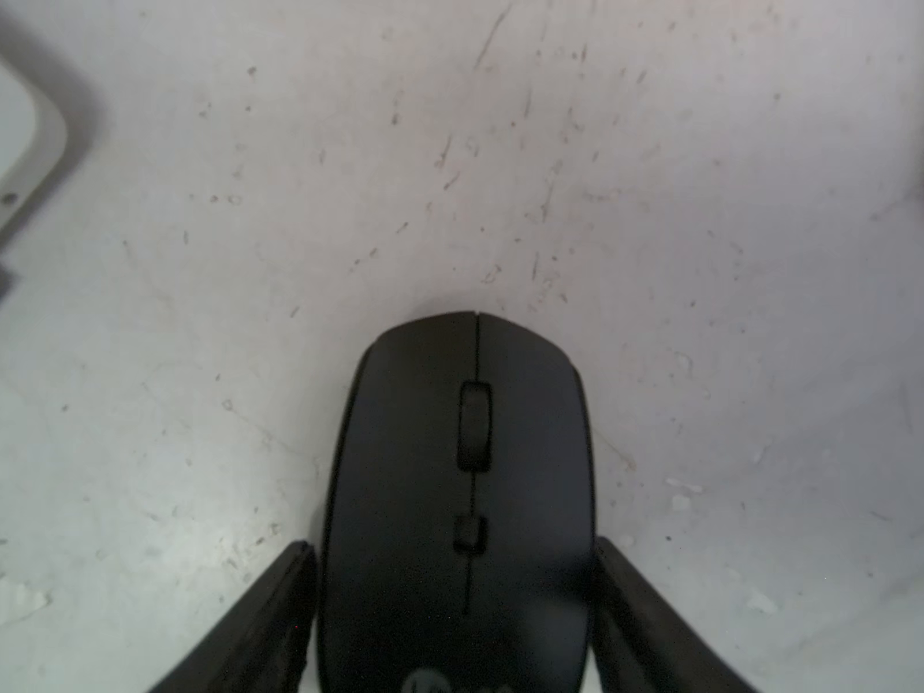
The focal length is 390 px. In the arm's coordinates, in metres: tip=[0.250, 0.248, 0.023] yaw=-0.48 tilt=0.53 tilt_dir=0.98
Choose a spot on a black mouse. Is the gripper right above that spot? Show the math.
Black mouse: pixel (468, 450)
Going straight down, the gripper lands at: (447, 560)
Gap right in the picture ~ 0.003 m
Gap up in the picture ~ 0.029 m
Picture right, in the arm's axes = (cos(yaw), sin(yaw)) = (cos(-0.48), sin(-0.48)) = (0.887, -0.462)
Picture up, in the arm's axes = (-sin(yaw), cos(yaw)) = (0.462, 0.887)
Move = gap right * picture right + gap up * picture up = 0.003 * (0.887, -0.462) + 0.029 * (0.462, 0.887) = (0.016, 0.024) m
Target = tip + move = (0.250, 0.248) + (0.016, 0.024) = (0.266, 0.272) m
Length of the move = sqrt(0.016**2 + 0.024**2) = 0.029 m
Lined up (within 0.02 m)? 0.029 >= 0.02, so no
